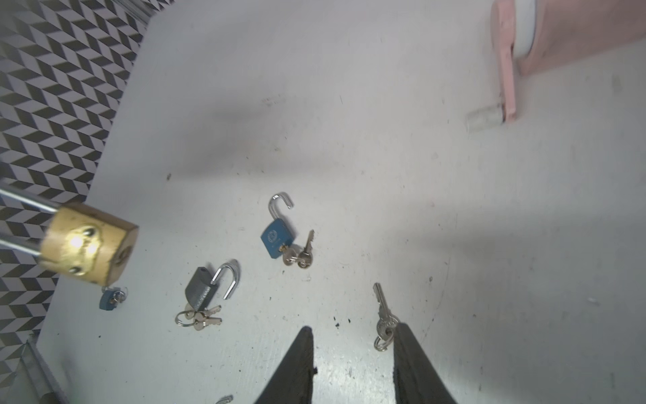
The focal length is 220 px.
[INFO] fingertips → the brass padlock: 11.6 centimeters
[INFO] TCP approach distance the key near (306, 254): 9.1 centimeters
[INFO] the key near (306, 254) left/right of gripper: Left
